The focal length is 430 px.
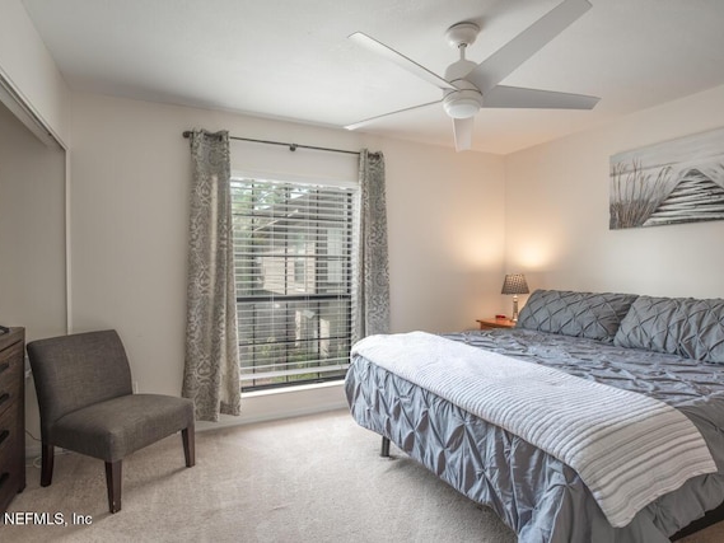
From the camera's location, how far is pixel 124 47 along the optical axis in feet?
7.77

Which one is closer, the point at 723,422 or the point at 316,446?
the point at 723,422

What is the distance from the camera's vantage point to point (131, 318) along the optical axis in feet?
10.1

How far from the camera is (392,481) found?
2454 mm

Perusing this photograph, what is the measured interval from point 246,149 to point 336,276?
1310 millimetres

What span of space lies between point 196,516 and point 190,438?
59 cm

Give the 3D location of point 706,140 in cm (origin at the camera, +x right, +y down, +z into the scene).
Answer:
(235, -89, 294)

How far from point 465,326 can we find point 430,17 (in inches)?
120

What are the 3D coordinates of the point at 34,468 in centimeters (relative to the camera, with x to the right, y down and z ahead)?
(-200, 121, 261)

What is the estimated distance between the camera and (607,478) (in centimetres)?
132

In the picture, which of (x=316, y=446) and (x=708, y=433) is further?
(x=316, y=446)

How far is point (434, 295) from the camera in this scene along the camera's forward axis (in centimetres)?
425

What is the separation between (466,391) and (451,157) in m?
3.03

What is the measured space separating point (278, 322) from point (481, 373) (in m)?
2.02

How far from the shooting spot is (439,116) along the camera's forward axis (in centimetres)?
344

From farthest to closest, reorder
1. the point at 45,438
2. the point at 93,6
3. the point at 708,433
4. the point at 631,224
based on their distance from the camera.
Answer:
the point at 631,224 > the point at 45,438 > the point at 93,6 > the point at 708,433

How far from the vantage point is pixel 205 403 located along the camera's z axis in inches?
126

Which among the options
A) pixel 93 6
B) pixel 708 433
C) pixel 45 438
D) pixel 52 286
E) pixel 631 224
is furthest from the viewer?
pixel 631 224

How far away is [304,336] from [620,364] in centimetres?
234

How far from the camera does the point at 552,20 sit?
63.0 inches

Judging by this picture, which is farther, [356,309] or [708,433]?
[356,309]

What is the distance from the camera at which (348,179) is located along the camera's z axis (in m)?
3.83

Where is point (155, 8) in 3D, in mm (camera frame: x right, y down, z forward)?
(-969, -1237, 2006)
